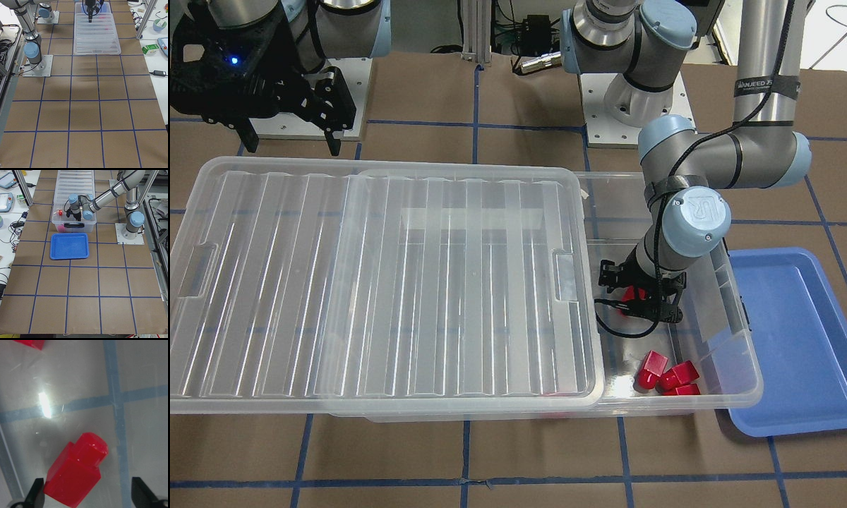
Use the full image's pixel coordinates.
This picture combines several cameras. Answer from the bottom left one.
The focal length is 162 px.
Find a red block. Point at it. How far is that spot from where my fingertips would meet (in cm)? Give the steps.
Where the fingertips would meet: pixel (86, 482), depth ≈ 16.0 cm
Red block: pixel (77, 476), depth ≈ 12.5 cm
Forward = object depth − fingertip depth = 12.5 − 16.0 = -3.5 cm
Right of the fingertips ≈ -1.0 cm
Down from the fingertips ≈ -1.7 cm
Distance = √(forward² + right² + down²) = √((-3.5)² + (-1.0)² + (-1.7)²) = 4.0 cm
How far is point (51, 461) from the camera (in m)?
0.16
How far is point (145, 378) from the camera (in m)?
0.14
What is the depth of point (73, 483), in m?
0.13
